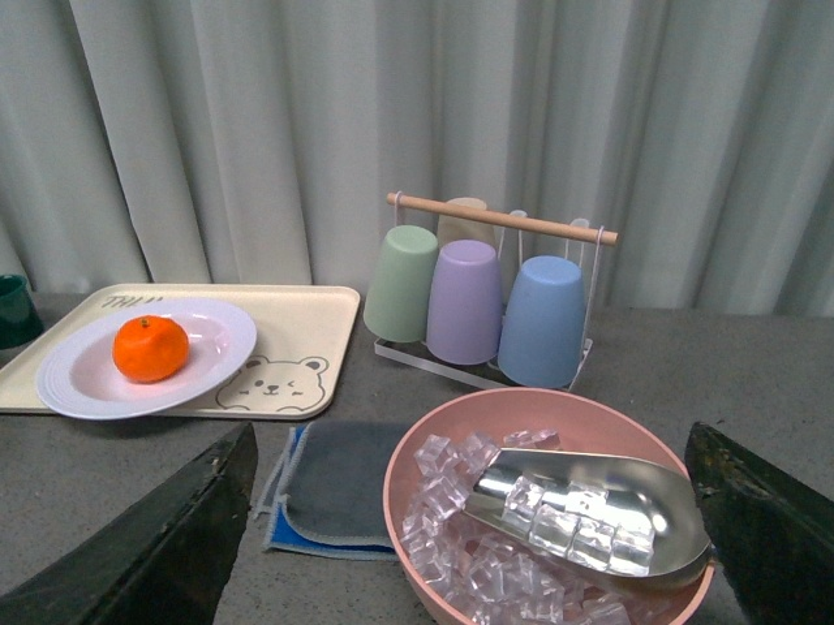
How much reach is still needed along the approach axis to get level with the pink ice bowl seen at 430,449? Tell me briefly.
Around 0.203 metres to go.
How far should the fingers shift up or down, in the wrist frame, to be in line with the pink ice bowl seen at 430,449? Tell me briefly.
Looks like 0.202 metres down.
